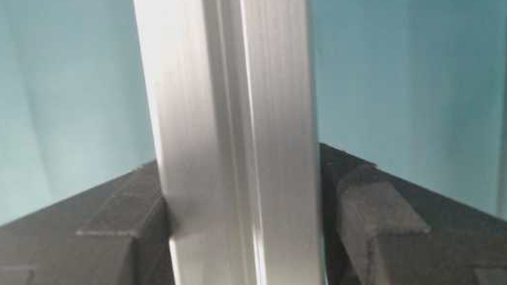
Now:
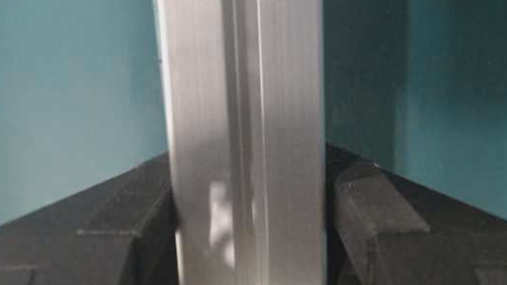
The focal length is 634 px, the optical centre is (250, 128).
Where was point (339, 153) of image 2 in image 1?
on the gripper
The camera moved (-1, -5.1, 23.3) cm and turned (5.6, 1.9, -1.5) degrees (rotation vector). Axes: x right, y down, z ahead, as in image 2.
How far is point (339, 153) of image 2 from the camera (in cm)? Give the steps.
Same point in image 1: it moves with the camera, so can't triangulate
Estimated depth: about 13.2 cm
